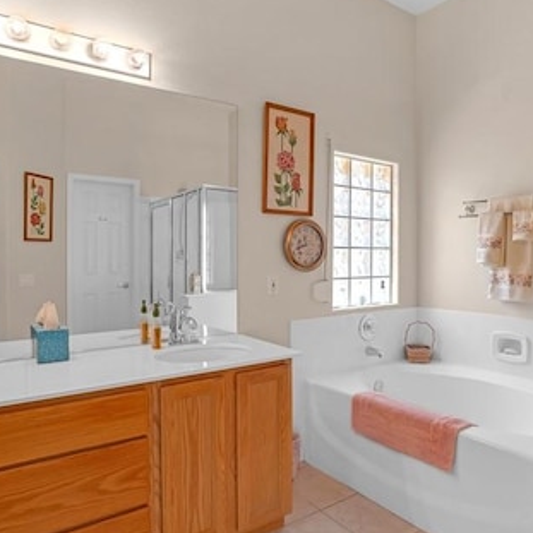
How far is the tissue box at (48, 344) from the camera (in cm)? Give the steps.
Opposite edges: (33, 344), (69, 344)
True span ≈ 15.3 cm
Span in pixels = 69 - 33 = 36 px
Focal length ≈ 460 px
Distance from the camera = focal length × true span / span in pixels = 460 × 15.3 / 36 = 195.5 cm
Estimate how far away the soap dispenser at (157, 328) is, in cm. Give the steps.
Opposite edges: (156, 302), (157, 349)
True span ≈ 23.2 cm
Span in pixels = √((157 - 156)² + (349 - 302)²) = 47 px
Distance from the camera = focal length × true span / span in pixels = 460 × 23.2 / 47 = 227.1 cm
